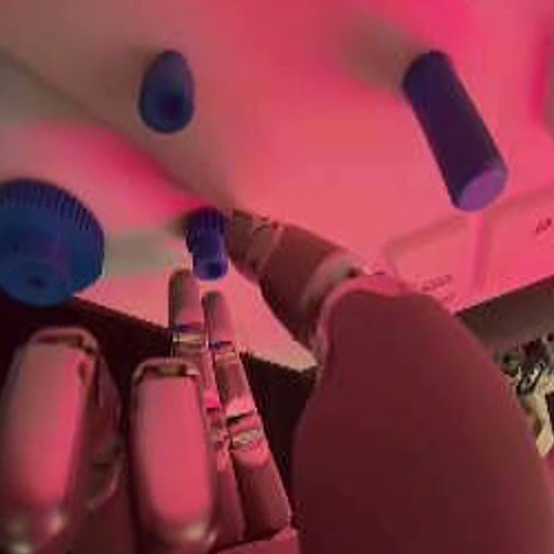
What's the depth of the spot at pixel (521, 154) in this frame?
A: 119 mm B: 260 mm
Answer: A
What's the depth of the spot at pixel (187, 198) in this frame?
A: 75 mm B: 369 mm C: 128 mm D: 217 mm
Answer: C
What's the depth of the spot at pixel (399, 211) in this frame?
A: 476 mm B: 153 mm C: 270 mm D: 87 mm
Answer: B
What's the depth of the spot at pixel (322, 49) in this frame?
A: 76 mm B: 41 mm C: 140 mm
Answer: A
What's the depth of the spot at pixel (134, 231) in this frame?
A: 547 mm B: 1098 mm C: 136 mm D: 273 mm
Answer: C
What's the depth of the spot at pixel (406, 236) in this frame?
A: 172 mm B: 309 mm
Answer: A
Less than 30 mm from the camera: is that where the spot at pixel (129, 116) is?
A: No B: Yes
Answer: A
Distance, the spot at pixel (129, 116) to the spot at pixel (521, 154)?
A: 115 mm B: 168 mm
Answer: B
